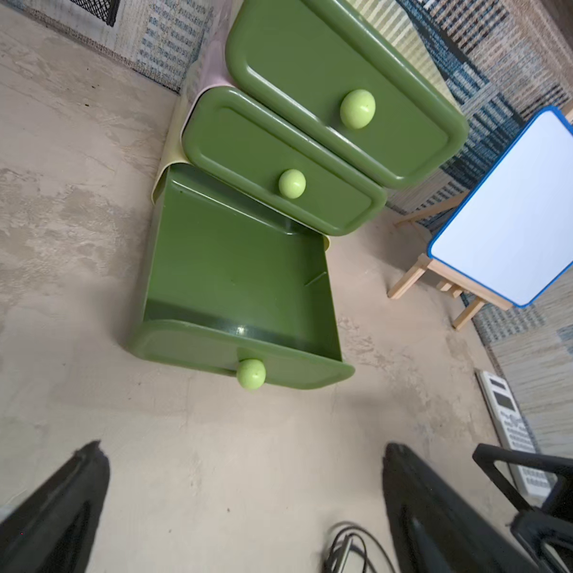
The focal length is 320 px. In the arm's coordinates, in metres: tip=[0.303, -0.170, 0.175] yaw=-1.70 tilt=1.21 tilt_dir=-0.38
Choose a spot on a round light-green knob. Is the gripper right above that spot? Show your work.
Round light-green knob: pixel (357, 108)
Where the gripper would land: (109, 505)
Offset right in the picture: about 0.061 m
Offset up in the picture: about 0.199 m
Picture right, in the arm's axes = (cos(yaw), sin(yaw)) = (cos(-1.70), sin(-1.70)) = (-0.129, -0.992)
Picture up, in the arm's axes = (-sin(yaw), cos(yaw)) = (0.992, -0.129)
Move = offset right * picture right + offset up * picture up = 0.061 * (-0.129, -0.992) + 0.199 * (0.992, -0.129) = (0.190, -0.086) m
Goal = tip + move = (0.303, -0.170) + (0.190, -0.086) = (0.493, -0.256) m
Distance to move = sqrt(0.190^2 + (-0.086)^2) = 0.209 m
Lined up (within 0.02 m)? 0.209 >= 0.02, so no
